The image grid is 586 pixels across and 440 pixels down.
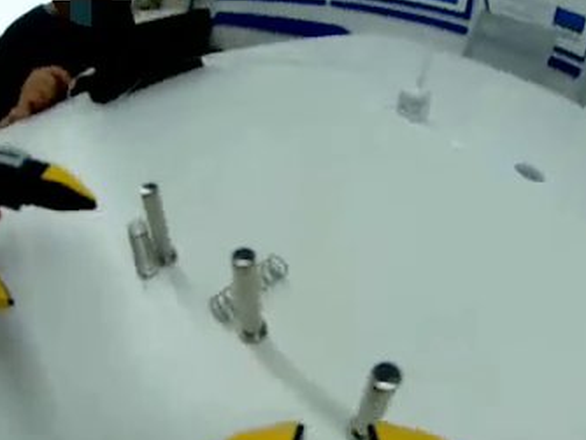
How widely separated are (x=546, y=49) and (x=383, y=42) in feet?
3.763

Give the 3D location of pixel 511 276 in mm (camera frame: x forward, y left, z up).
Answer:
(231, -157, -39)

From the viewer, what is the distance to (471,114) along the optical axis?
0.491 m

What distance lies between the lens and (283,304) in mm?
217

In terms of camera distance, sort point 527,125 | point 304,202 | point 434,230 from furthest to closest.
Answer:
point 527,125
point 304,202
point 434,230

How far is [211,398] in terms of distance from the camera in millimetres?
168

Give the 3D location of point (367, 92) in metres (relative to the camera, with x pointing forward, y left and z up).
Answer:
(0.539, -0.111, 0.200)

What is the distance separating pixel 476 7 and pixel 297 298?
7.510ft

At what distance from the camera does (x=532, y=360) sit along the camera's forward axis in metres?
0.174

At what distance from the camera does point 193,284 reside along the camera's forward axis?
0.230 m

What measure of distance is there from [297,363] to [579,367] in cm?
17.8

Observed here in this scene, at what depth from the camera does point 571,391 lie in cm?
15.3

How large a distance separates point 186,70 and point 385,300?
61.6 centimetres

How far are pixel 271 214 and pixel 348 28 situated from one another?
110.49 inches

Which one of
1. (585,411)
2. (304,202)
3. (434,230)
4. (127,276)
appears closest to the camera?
(585,411)

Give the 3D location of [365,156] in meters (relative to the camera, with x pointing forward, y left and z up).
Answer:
(0.365, -0.073, 0.065)

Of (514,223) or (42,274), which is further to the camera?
(514,223)

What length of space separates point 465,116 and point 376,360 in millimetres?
428

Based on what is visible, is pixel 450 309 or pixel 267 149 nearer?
pixel 450 309

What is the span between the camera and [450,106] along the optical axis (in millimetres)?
512

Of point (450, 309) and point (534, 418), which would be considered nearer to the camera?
point (534, 418)

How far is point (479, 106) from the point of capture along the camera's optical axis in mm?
534

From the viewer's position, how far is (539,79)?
4.758 feet
